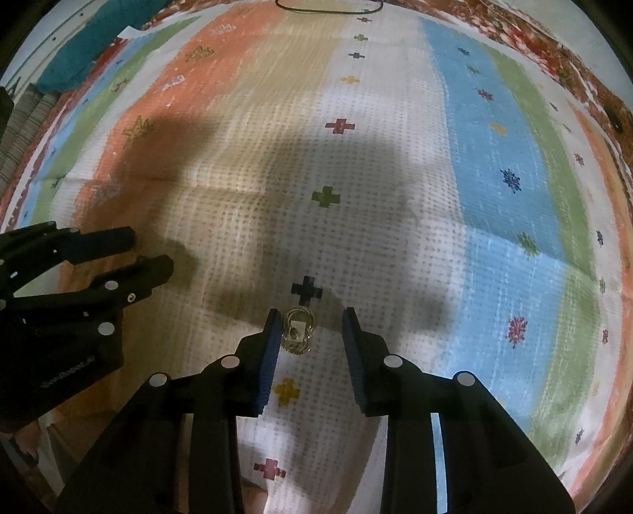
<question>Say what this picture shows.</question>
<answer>A black gripper reaches toward a small gold-coloured item on a striped, multicoloured cloth.</answer>
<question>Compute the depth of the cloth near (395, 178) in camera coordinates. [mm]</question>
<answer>138 millimetres</answer>
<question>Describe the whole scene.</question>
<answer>A cloth with orange, yellow, white, blue and green stripes and small cross and starburst motifs fills most of the view. Black gripper jaws come in from the bottom on either side of a small shiny gold-coloured item, with another black mechanical part at the left. Red and white patterned fabric shows around the far edges, and a shadow falls across the middle of the cloth.</answer>
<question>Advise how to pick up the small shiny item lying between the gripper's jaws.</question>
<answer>Pinch it gently by its edges.</answer>
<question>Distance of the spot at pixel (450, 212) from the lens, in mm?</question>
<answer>130 millimetres</answer>
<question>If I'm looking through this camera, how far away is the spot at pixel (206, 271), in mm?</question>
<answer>131 millimetres</answer>
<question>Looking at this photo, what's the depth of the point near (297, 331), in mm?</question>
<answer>122 millimetres</answer>
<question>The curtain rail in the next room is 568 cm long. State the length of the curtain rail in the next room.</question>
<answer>The curtain rail in the next room is 568 cm long.</answer>
